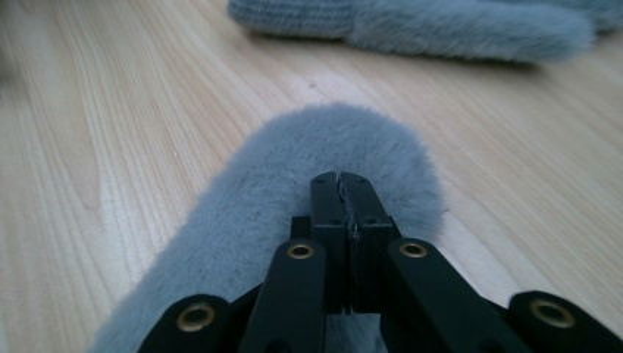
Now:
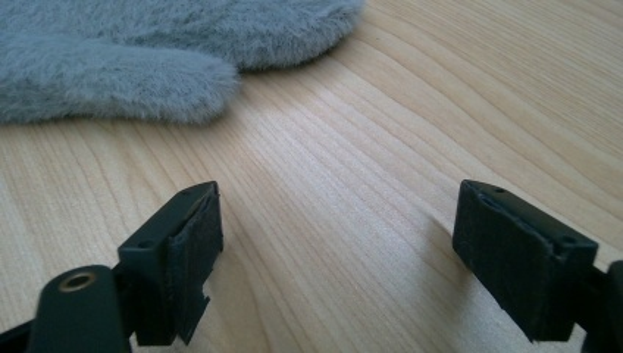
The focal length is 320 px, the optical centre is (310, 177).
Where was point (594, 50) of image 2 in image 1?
out of view
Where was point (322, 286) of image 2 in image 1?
out of view
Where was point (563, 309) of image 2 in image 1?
on the gripper
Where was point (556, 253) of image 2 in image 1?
on the gripper
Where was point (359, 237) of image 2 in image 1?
out of view
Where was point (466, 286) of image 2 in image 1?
out of view
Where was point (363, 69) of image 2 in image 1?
hidden
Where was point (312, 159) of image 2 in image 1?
out of view
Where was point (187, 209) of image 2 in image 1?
on the gripper
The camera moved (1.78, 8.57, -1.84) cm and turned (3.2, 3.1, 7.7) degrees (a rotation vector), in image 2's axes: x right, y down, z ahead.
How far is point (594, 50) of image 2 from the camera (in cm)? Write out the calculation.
Same point in image 1: out of view, so can't triangulate
Depth ≈ 14.9 cm
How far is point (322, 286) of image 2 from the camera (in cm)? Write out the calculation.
Same point in image 1: out of view, so can't triangulate
Depth ≈ 9.7 cm
